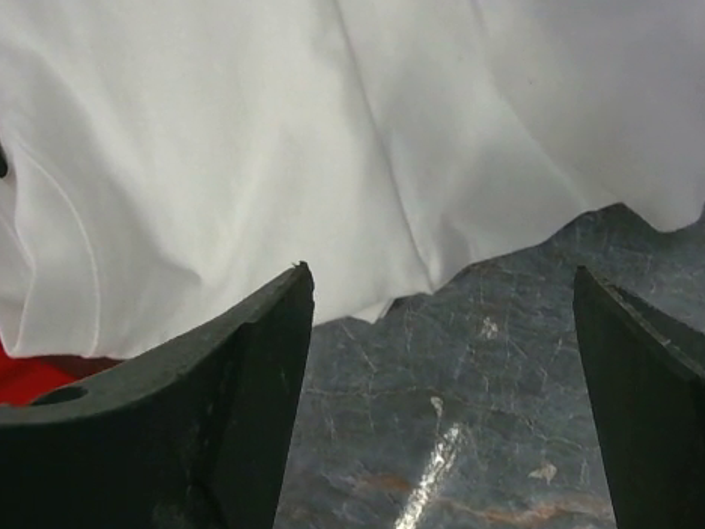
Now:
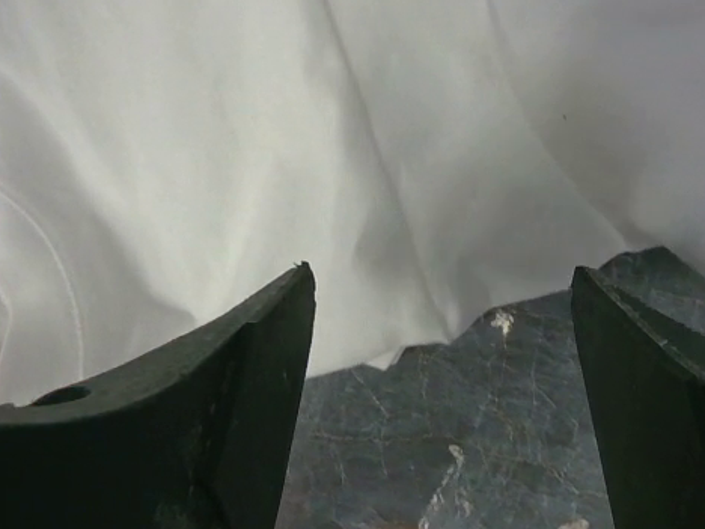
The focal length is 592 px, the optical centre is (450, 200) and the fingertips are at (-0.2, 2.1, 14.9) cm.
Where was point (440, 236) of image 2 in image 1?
[426, 195]
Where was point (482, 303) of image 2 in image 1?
[462, 259]
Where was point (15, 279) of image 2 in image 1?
[40, 238]
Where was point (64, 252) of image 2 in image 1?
[85, 213]
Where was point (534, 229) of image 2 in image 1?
[508, 191]
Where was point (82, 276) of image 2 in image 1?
[100, 236]
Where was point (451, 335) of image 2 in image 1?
[434, 286]
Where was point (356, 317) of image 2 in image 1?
[349, 269]
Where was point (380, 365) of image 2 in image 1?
[369, 318]
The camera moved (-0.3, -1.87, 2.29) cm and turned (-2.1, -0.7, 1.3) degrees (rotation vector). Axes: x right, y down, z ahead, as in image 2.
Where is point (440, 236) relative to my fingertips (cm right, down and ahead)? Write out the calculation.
Same point in image 1: (426, 195)
Lens distortion: small
With the camera's turn undone = (426, 195) rotated by (2.1, 0.7, -1.3) degrees = (433, 174)
Disparity in y = 174 - 236 = -62 px
Pixels from centre = 174 - 200 = -26 px
Depth = (focal length * move down - pixels from centre * move ahead) / disparity = (592 * (-1.87) - (-26) * 2.29) / (-62) = (-1107.04 - (-59.54)) / (-62) = -1047.5 / (-62) = 16.9 cm
Right of the camera = (x - centre x) * depth / focal length = (440 - 450) * 16.9 / 592 = -0.3 cm
Down from the camera = (y - centre y) * depth / focal length = (236 - 200) * 16.9 / 592 = 1.0 cm
Offset = (right, down, depth) - fingertips = (-0.3, 1.0, 16.9) - (-0.2, 2.1, 14.9) = (-0.1, -1.1, 2.0) cm
Between the fingers? no
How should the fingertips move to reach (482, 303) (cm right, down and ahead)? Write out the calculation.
Same point in image 1: (462, 259)
Lens distortion: small
With the camera's turn undone = (462, 259) rotated by (2.1, 0.7, -1.3) degrees = (470, 237)
Disparity in y = 237 - 303 = -66 px
Pixels from centre = 237 - 200 = 37 px
Depth = (focal length * move down - pixels from centre * move ahead) / disparity = (592 * (-1.87) - 37 * 2.29) / (-66) = (-1107.04 - 84.73) / (-66) = -1191.77 / (-66) = 18.1 cm
Right of the camera = (x - centre x) * depth / focal length = (482 - 450) * 18.1 / 592 = 1.0 cm
Down from the camera = (y - centre y) * depth / focal length = (303 - 200) * 18.1 / 592 = 3.1 cm
Offset = (right, down, depth) - fingertips = (1.0, 3.1, 18.1) - (-0.2, 2.1, 14.9) = (1.2, 1.0, 3.2) cm
Between the fingers? no
